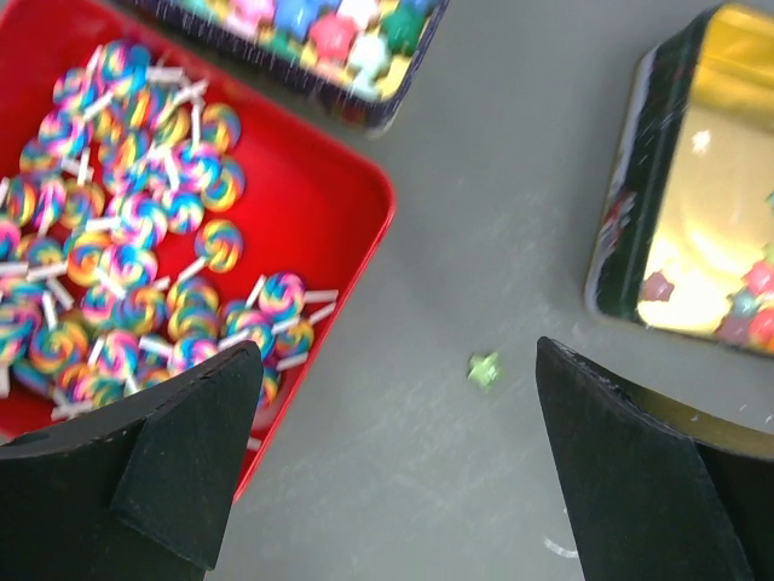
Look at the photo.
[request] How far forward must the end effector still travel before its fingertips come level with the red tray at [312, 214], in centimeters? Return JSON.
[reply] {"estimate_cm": 12.3}
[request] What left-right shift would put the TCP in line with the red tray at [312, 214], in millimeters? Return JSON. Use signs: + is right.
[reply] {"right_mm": -48}
